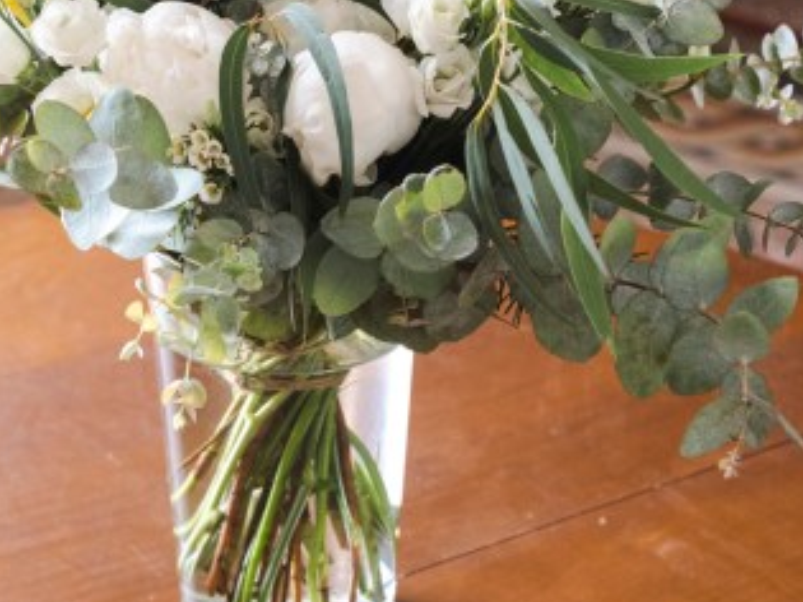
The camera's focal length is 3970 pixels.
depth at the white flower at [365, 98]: 2.07 m
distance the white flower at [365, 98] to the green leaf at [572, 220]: 0.14 m
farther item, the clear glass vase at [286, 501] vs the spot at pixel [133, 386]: the spot at pixel [133, 386]
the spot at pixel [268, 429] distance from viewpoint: 2.22 m
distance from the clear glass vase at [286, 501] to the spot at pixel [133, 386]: 0.38 m
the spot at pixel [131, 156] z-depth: 2.05 m
